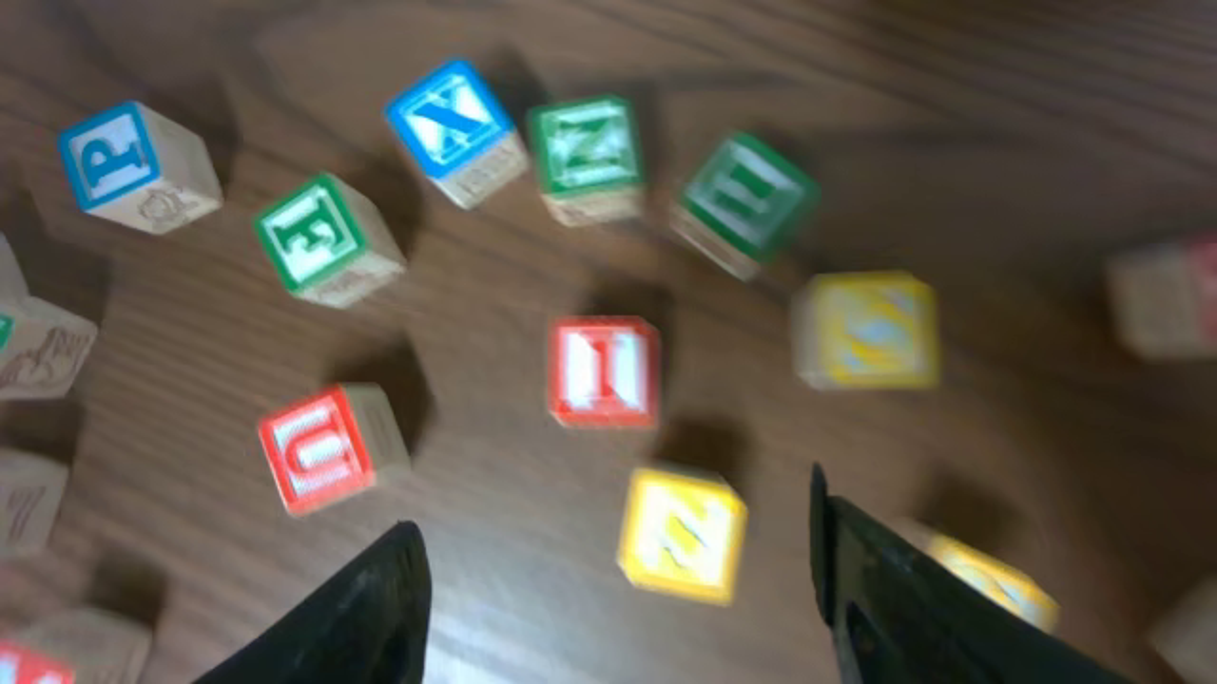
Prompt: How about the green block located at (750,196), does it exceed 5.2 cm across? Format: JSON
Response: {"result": false}

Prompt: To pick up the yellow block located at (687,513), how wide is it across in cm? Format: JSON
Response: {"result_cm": 3}

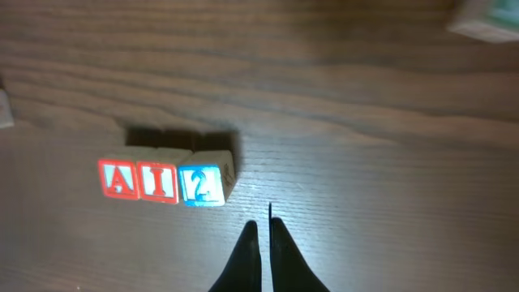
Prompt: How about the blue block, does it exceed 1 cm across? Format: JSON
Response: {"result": true}

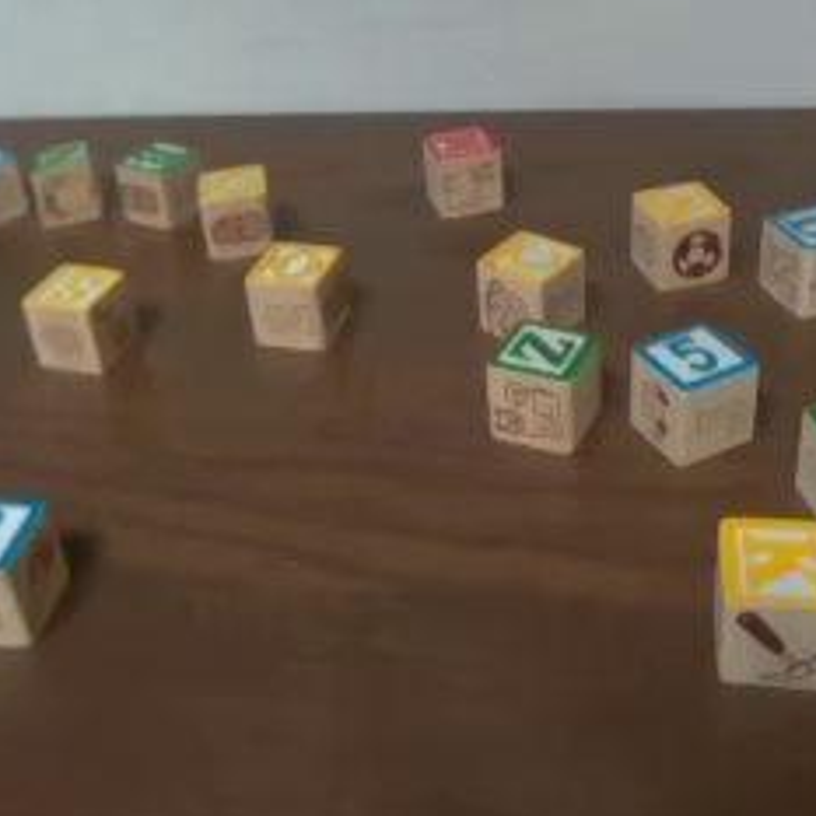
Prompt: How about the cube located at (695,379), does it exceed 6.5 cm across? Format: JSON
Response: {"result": false}

